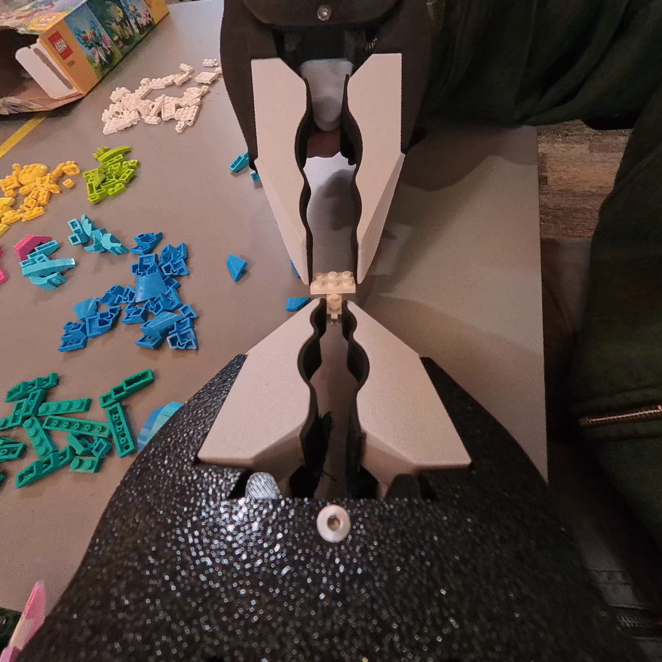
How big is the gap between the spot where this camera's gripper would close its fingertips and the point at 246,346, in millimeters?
64

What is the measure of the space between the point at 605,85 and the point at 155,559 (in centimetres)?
32.9

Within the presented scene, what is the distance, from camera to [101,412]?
0.171 meters

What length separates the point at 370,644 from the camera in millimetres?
38

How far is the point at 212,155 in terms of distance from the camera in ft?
0.897

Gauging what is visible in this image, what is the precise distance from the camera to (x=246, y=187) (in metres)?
0.244

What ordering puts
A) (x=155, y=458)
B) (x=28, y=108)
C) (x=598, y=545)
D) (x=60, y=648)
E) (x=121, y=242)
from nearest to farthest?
(x=60, y=648), (x=155, y=458), (x=598, y=545), (x=121, y=242), (x=28, y=108)

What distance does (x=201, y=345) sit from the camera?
181 mm

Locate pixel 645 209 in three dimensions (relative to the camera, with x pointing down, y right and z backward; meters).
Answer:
(-0.080, 0.208, -0.184)

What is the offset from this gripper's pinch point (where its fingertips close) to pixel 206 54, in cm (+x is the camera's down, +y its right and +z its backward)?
(-36.5, -17.2, -22.9)

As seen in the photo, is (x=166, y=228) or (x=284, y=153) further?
(x=166, y=228)

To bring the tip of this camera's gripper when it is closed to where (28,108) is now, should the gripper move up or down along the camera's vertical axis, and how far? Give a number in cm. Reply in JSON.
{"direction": "up", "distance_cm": 26.3}

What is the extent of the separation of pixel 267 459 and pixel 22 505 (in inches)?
7.47

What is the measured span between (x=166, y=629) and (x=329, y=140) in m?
0.221

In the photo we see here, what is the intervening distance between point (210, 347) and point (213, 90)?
0.341m

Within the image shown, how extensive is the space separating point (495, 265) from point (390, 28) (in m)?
0.131

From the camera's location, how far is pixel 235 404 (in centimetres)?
7.7

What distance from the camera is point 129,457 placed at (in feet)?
0.512

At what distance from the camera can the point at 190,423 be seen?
0.235 ft

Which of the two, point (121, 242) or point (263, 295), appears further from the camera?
point (121, 242)

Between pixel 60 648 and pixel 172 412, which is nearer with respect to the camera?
pixel 60 648

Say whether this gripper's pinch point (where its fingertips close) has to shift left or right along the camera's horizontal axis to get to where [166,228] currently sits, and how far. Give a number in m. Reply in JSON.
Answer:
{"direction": "left", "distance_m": 0.140}

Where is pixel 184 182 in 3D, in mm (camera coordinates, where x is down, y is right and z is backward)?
(-139, -137, -261)

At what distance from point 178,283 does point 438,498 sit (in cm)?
21.0

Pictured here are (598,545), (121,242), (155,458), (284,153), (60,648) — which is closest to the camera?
(60,648)

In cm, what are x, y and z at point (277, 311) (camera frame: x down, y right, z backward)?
(-1.3, -3.5, -18.4)

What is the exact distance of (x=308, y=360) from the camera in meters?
0.103
